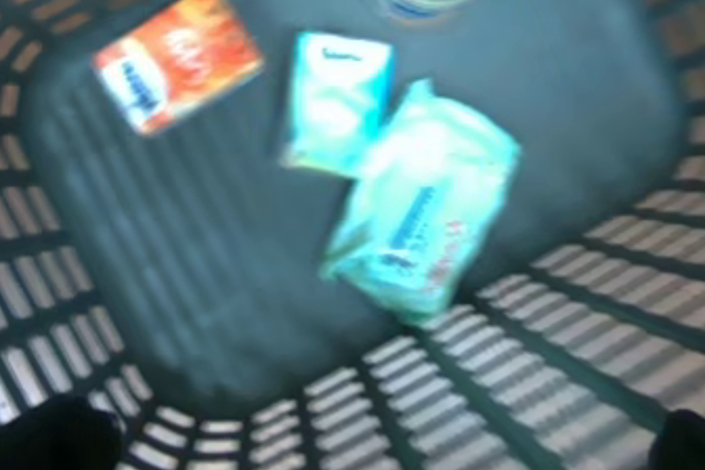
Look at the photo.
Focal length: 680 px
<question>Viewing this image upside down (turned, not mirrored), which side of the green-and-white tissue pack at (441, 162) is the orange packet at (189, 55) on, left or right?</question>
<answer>right</answer>
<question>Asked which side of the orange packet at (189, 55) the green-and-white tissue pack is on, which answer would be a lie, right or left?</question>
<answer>left</answer>
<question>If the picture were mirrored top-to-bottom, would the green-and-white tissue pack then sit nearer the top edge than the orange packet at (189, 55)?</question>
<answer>yes</answer>
